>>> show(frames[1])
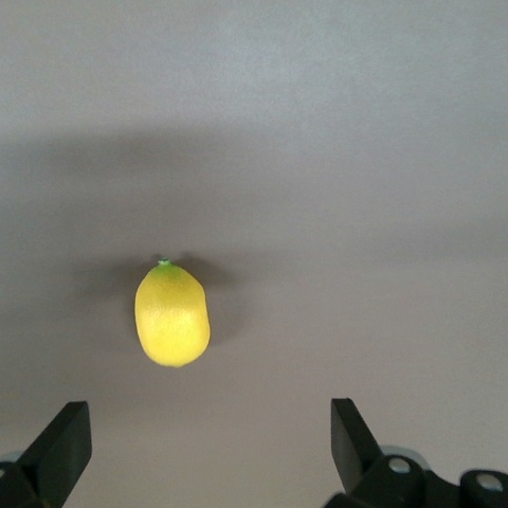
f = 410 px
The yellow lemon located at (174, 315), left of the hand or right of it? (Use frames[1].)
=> left
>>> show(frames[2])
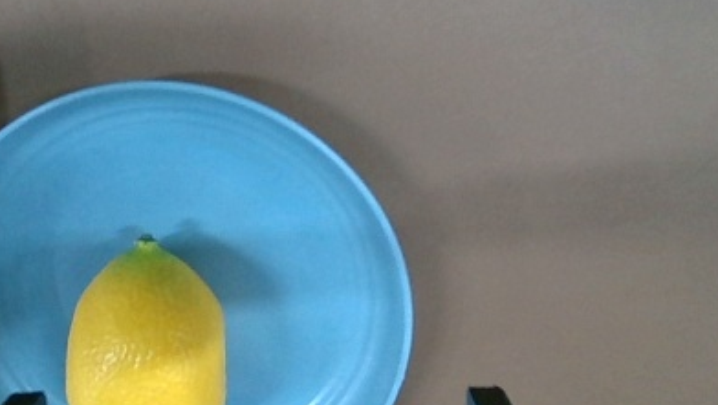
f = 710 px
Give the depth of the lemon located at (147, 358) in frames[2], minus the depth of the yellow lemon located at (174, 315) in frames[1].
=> -6.1 centimetres
